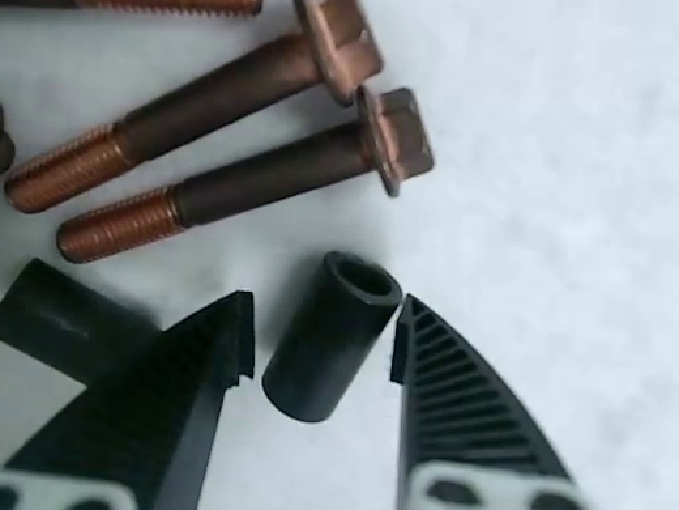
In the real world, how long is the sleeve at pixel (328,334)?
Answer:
~3.6 cm
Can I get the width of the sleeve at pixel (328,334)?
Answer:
~1.6 cm
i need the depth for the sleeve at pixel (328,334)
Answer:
~11.4 cm
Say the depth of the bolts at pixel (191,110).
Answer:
~9.6 cm
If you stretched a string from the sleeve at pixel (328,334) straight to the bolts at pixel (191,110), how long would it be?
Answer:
~4.9 cm
